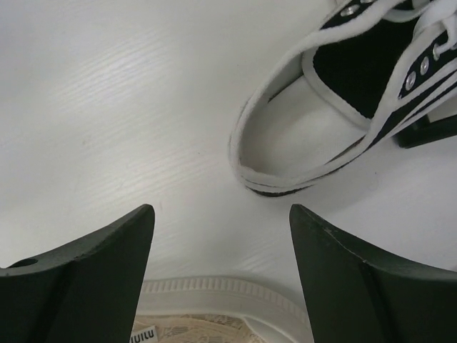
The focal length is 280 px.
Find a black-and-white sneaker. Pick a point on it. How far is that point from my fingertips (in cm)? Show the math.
Where the fingertips would meet: pixel (221, 211), depth ≈ 14.9 cm
Black-and-white sneaker: pixel (367, 74), depth ≈ 17.8 cm
Forward = object depth − fingertip depth = 17.8 − 14.9 = 2.9 cm
Right of the fingertips ≈ 9.3 cm
Down from the fingertips ≈ -8.4 cm
Distance = √(forward² + right² + down²) = √(2.9² + 9.3² + (-8.4)²) = 12.9 cm
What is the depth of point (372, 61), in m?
0.18
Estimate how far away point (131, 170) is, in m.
0.24
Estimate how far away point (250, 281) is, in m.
0.24
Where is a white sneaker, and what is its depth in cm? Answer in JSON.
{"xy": [226, 310], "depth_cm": 19.7}
